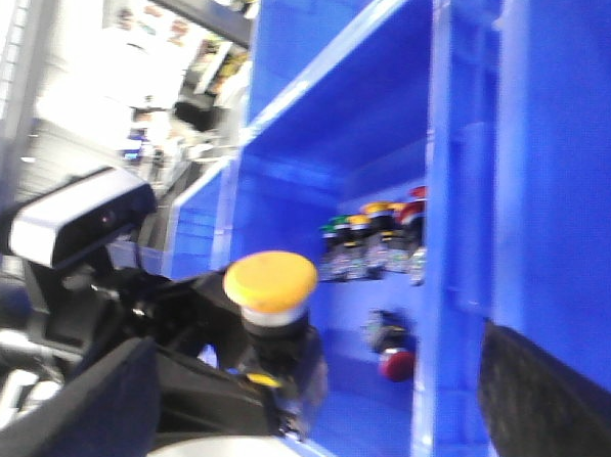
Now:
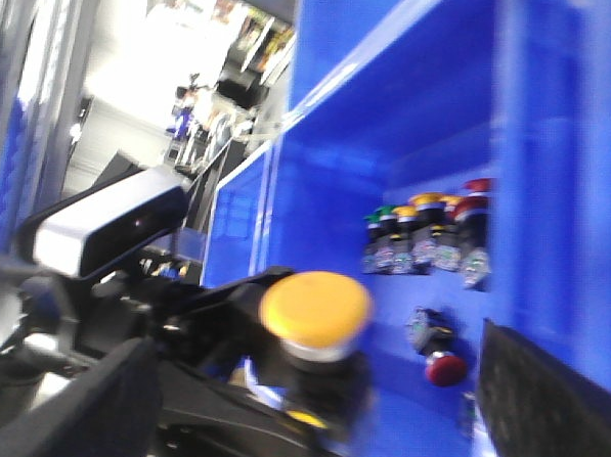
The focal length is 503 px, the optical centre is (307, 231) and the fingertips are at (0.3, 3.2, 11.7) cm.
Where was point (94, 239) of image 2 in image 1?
[66, 231]
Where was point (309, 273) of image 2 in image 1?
[264, 253]
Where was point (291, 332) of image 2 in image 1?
[248, 300]
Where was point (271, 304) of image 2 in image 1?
[230, 276]
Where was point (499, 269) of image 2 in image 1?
[432, 252]
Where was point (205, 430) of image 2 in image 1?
[171, 400]
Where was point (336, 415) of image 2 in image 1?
[288, 375]
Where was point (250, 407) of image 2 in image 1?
[210, 374]
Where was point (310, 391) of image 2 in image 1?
[265, 356]
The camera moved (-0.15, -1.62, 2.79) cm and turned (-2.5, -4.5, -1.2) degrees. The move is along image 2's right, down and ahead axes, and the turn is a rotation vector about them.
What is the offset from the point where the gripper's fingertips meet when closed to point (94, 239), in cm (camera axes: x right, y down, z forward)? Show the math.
In image 1: (66, 231)
Lens distortion: small
With the camera's turn undone = (66, 231) rotated by (2.5, 4.5, 1.2) degrees = (113, 205)
Parallax in y = 205 − 239 = -34 px
Pixels from centre = 205 − 231 = -26 px
Depth = (focal length × move down − pixels from centre × move ahead) / parallax = (503 × (-1.62) − (-26) × 2.79) / (-34) = (-814.86 − (-72.54)) / (-34) = -742.32 / (-34) = 21.8 cm
Right of the camera = (x − centre x) × depth / focal length = (94 − 307) × 21.8 / 503 = -9.2 cm
Down from the camera = (y − centre y) × depth / focal length = (239 − 231) × 21.8 / 503 = 0.3 cm
From the fingertips = (right, down, depth) − fingertips = (-9.2, 0.3, 21.8) − (0.3, 3.2, 11.7) = (-9.5, -2.9, 10.1) cm
Between the fingers? no
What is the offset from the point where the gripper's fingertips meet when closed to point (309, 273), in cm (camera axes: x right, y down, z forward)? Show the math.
In image 1: (264, 253)
Lens distortion: small
With the camera's turn undone = (264, 253) rotated by (2.5, 4.5, 1.2) degrees = (303, 231)
Parallax in y = 231 − 273 = -42 px
Pixels from centre = 231 − 231 = 0 px
Depth = (focal length × move down − pixels from centre × move ahead) / parallax = (503 × (-1.62) − 0 × 2.79) / (-42) = (-814.86 − 0) / (-42) = -814.86 / (-42) = 19.4 cm
Right of the camera = (x − centre x) × depth / focal length = (309 − 307) × 19.4 / 503 = 0.1 cm
Down from the camera = (y − centre y) × depth / focal length = (273 − 231) × 19.4 / 503 = 1.6 cm
From the fingertips = (right, down, depth) − fingertips = (0.1, 1.6, 19.4) − (0.3, 3.2, 11.7) = (-0.2, -1.6, 7.7) cm
Between the fingers? no
